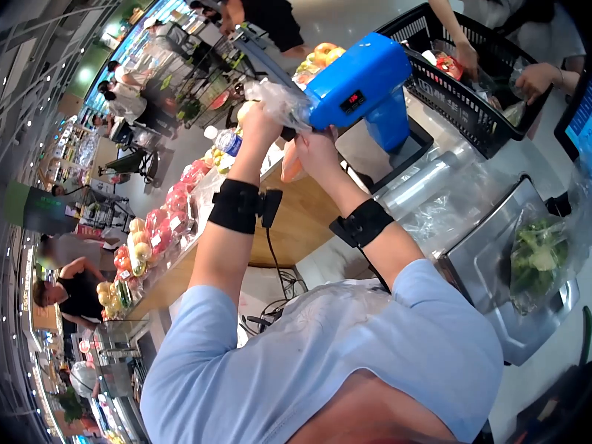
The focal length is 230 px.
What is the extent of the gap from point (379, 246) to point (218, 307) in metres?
0.284

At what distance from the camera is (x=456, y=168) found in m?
0.485

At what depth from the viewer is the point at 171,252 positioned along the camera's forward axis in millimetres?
877

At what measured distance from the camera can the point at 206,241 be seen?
34.0cm

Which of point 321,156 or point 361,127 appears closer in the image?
point 321,156

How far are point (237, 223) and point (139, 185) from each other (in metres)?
4.673

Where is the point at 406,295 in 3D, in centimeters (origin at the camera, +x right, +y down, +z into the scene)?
(17.0, 11.2, 30.9)

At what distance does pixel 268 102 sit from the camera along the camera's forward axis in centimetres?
34.4

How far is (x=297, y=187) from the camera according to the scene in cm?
86.6

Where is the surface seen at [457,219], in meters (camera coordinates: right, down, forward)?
(0.412, -0.004, 0.475)

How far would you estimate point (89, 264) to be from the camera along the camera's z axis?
1.435m

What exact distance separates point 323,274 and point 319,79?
1.345 metres

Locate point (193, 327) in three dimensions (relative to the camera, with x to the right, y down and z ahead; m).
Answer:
(-0.122, 0.130, 0.235)

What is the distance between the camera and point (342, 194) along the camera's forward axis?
0.410 metres

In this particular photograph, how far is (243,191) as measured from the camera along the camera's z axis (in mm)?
351

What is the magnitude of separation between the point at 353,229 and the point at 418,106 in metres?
0.550

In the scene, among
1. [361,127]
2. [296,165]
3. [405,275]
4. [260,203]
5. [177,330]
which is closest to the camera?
[177,330]

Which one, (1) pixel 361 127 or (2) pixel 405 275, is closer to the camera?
(2) pixel 405 275

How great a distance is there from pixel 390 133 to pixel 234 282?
0.493 m

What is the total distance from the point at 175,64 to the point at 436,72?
132.90 inches

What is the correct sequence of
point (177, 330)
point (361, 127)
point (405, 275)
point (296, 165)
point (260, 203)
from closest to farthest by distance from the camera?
point (177, 330)
point (405, 275)
point (260, 203)
point (296, 165)
point (361, 127)

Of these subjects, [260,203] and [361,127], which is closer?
[260,203]

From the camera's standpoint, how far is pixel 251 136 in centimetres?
35.3
